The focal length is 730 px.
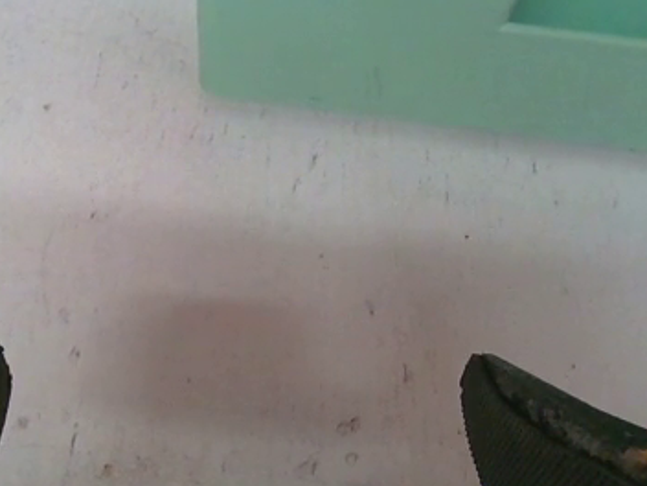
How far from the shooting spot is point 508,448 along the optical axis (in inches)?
4.46

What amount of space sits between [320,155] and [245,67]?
3.6 cm

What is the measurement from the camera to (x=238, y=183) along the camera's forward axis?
0.22 metres

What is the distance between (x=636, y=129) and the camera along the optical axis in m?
0.23

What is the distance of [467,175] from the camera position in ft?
0.77

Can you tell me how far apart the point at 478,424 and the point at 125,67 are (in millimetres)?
170

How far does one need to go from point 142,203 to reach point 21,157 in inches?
1.62

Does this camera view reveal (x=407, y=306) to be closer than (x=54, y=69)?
Yes

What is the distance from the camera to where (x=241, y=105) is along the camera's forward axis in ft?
0.78

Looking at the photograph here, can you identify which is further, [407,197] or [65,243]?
[407,197]

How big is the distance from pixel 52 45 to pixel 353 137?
105 mm

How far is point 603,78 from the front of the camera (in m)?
0.21

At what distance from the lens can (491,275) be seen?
8.62 inches

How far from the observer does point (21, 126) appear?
221mm

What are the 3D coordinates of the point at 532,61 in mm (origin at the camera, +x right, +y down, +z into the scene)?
(57, -50, 211)

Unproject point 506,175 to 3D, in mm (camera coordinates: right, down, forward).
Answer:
(57, -21, 237)

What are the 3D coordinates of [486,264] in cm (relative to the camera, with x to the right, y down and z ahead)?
(4.7, 0.6, 22.0)

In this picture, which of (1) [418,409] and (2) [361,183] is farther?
(2) [361,183]

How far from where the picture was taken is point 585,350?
21.1 centimetres

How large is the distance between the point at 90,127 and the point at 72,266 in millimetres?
49

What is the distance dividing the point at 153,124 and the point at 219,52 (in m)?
0.03
